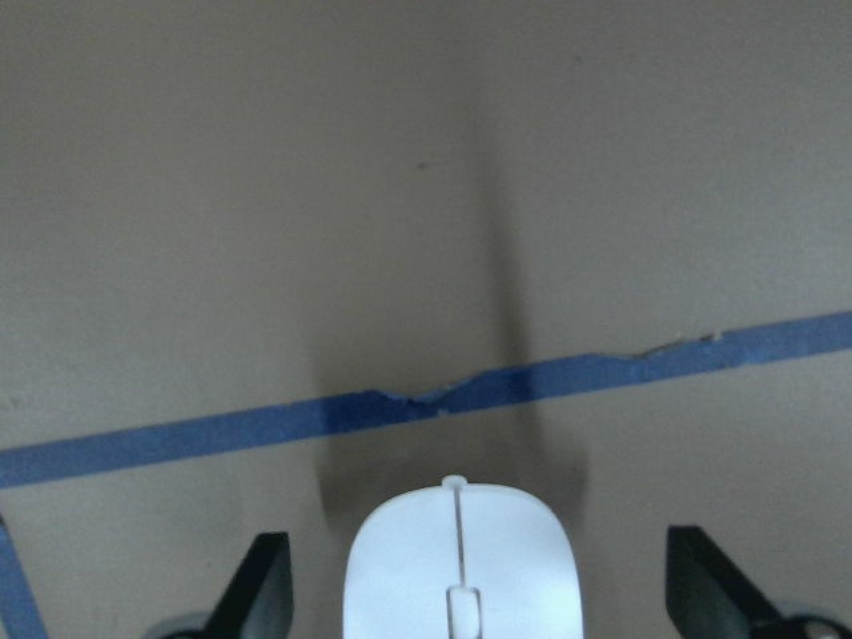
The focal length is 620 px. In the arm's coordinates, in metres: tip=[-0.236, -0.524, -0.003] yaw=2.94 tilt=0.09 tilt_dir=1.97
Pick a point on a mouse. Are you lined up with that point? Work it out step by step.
Mouse: pixel (457, 559)
Where the gripper would land: (474, 542)
Gap right in the image ≈ -0.005 m
Gap up in the image ≈ 0.006 m, ignoring height (the point only appears below the landing spot because of the viewpoint)
Image right, in the arm's axes = (cos(yaw), sin(yaw)) = (cos(2.94), sin(2.94)) = (-0.980, 0.200)
Image up, in the arm's axes = (-sin(yaw), cos(yaw)) = (-0.200, -0.980)
Move = gap right × image right + gap up × image up = -0.005 × (-0.980, 0.200) + 0.006 × (-0.200, -0.980) = (0.004, -0.007) m
Goal = tip + move = (-0.236, -0.524) + (0.004, -0.007) = (-0.232, -0.531) m
Length of the move = √(0.004² + (-0.007)²) = 0.008 m
Lined up (within 0.02 m)? 0.008 < 0.02, so yes
